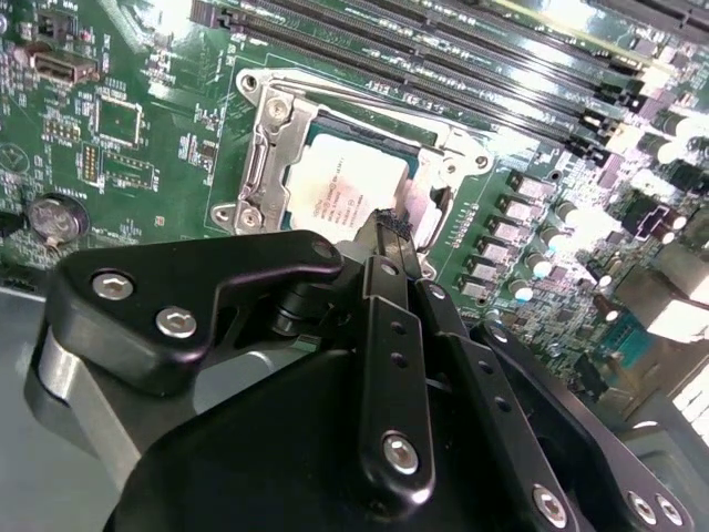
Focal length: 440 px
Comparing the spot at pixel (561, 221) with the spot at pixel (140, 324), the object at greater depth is the spot at pixel (561, 221).
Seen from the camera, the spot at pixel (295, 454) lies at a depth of 6.6 cm.
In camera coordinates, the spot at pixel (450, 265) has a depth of 20.1 cm.
